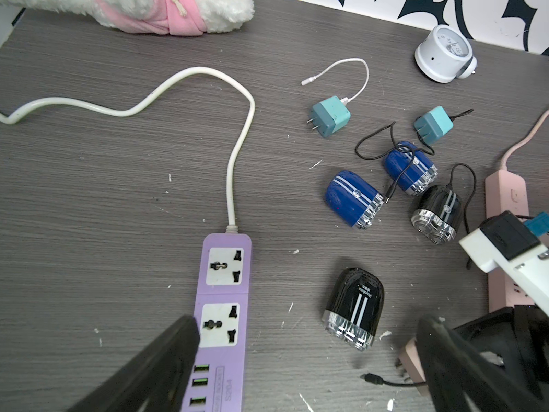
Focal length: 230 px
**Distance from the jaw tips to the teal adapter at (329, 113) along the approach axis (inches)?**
11.1 in

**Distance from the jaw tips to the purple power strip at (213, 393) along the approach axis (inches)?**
1.6 in

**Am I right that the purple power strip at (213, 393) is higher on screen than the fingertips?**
nope

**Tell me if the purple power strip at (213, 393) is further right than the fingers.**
nope

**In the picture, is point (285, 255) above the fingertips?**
yep

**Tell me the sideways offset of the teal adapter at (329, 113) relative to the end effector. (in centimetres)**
3.9 cm to the right

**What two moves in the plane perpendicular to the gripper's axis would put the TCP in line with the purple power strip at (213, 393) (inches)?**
3.0 in to the left / 5.4 in down

